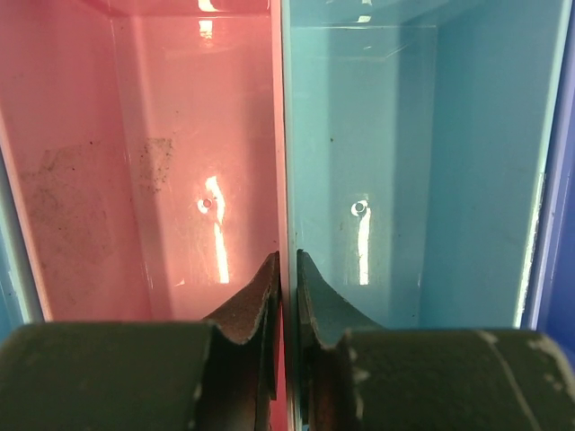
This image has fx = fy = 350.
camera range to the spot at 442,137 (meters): 0.21
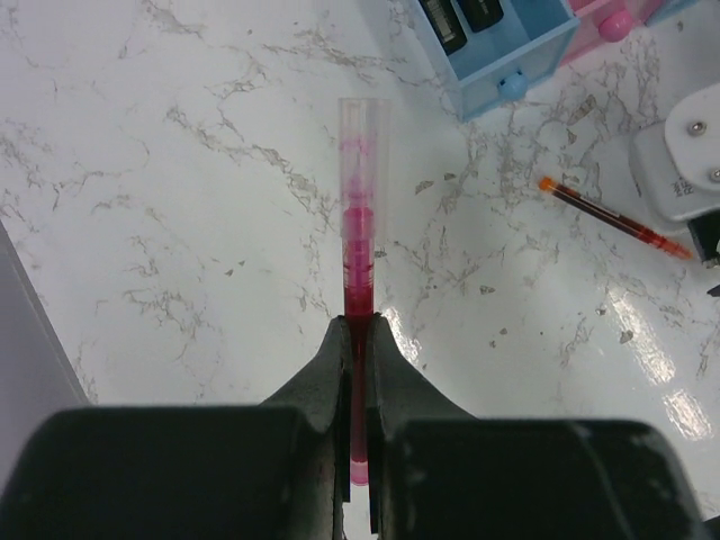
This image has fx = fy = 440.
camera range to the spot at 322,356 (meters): 0.11
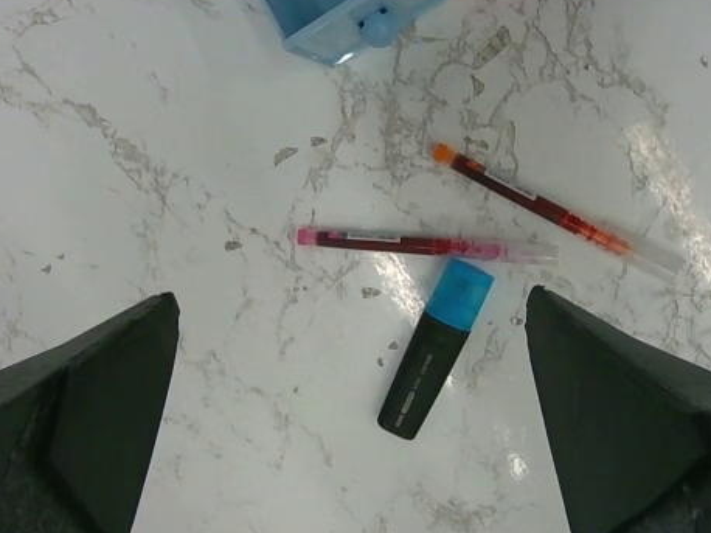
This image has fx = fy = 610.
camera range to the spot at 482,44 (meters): 0.32
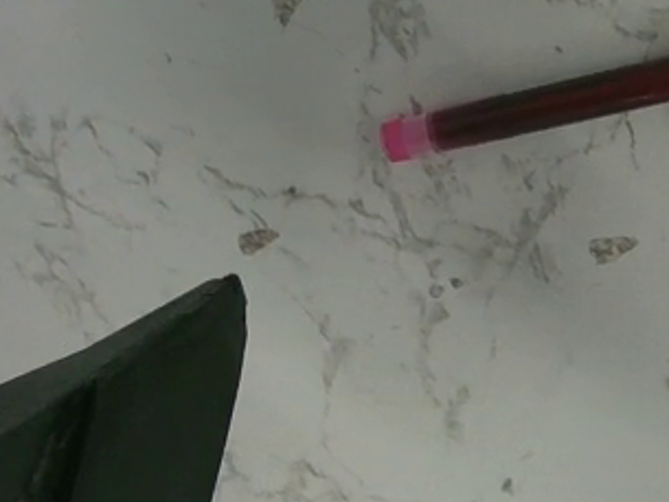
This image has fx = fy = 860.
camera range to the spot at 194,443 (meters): 0.13
